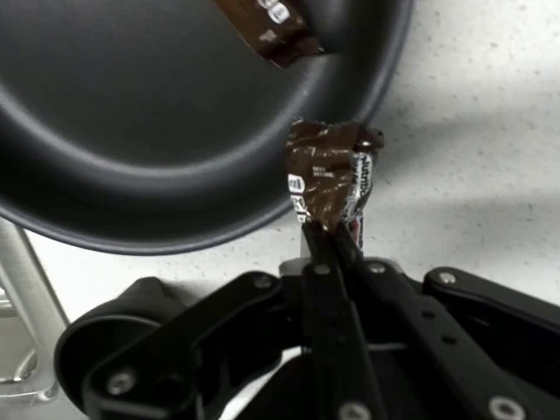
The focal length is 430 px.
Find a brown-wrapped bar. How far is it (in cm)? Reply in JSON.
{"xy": [326, 163], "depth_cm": 15.2}
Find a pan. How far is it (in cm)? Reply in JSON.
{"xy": [121, 105], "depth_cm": 26.0}
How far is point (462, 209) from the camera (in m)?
0.266
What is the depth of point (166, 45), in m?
0.241
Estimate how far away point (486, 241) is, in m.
0.274
